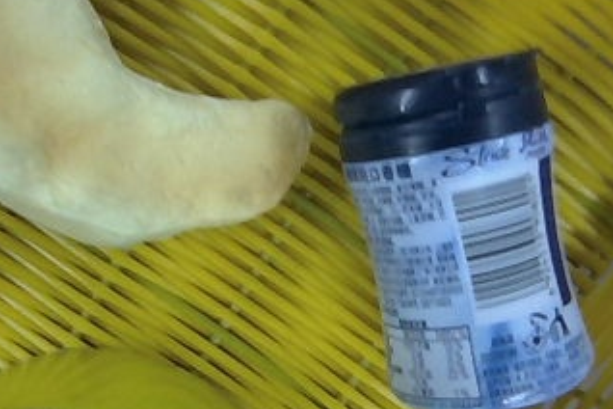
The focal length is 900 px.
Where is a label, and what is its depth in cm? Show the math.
Pixel: (484, 328)
Edge pixels: (381, 295), (563, 261)
Span in pixels = sqrt((563 - 381)^2 + (295 - 261)^2) = 185 px
Physical span: about 4.2 cm
Depth = focal length * physical span / span in pixels = 900 * 4.2 / 185 = 20.4 cm
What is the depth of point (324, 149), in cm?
24.0
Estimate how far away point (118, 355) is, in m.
0.247
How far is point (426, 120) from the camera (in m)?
0.191
